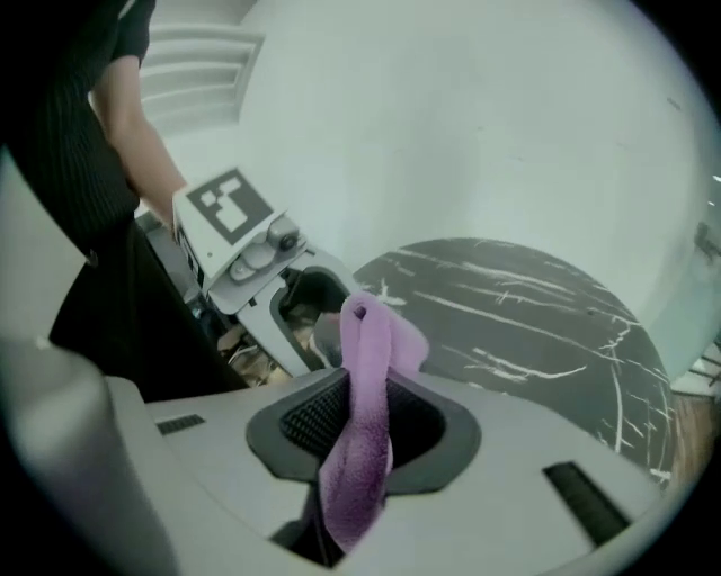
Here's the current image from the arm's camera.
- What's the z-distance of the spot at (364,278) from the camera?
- 38.7 centimetres
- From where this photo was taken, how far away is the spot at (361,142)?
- 54.5 centimetres
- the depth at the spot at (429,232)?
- 60.3 centimetres
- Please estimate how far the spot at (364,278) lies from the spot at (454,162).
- 48.3 centimetres
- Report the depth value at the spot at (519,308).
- 24.7 centimetres
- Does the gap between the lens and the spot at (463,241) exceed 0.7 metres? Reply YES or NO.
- NO
